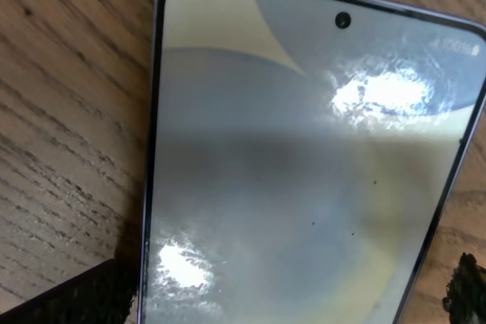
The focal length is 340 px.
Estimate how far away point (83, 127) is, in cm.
8.3
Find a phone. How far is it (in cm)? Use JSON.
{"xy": [321, 83], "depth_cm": 7.8}
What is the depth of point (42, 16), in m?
0.074
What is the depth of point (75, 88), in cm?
7.9
